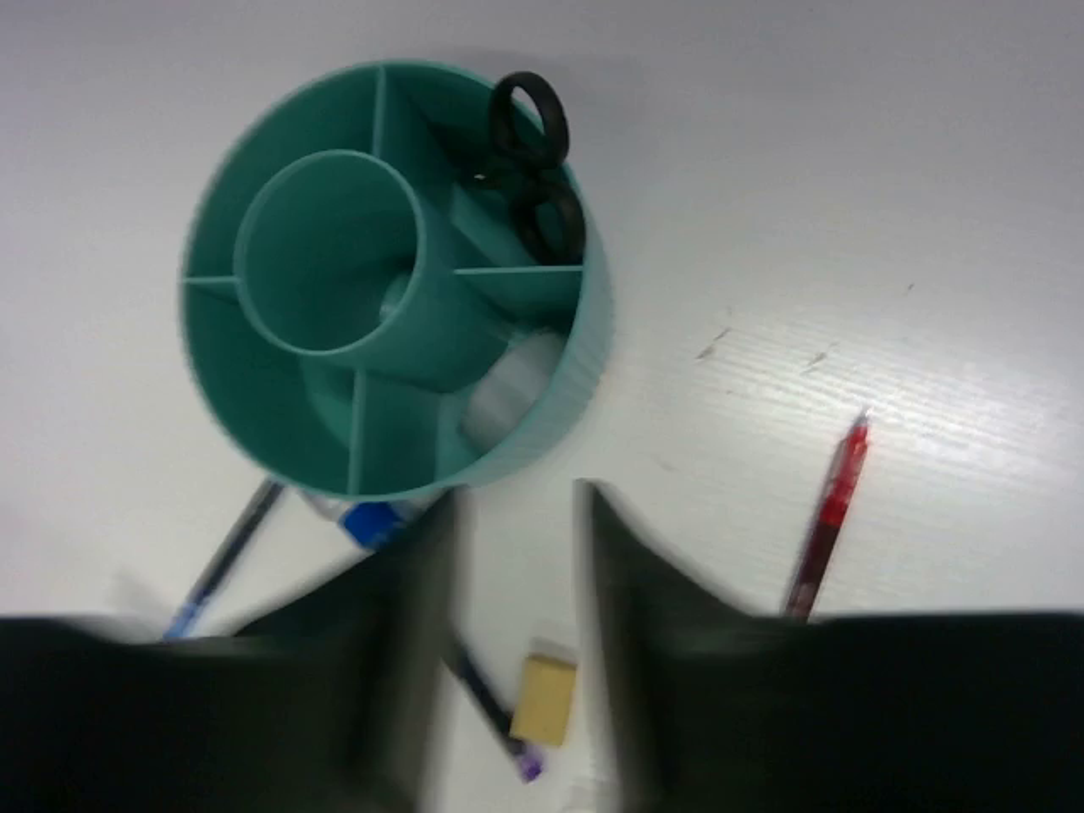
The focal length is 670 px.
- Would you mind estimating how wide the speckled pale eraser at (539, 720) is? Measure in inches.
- About 0.8 in, judging by the image.
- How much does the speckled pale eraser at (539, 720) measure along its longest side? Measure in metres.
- It measures roughly 0.034 m.
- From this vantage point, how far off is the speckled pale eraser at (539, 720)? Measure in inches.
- The depth is 10.9 in.
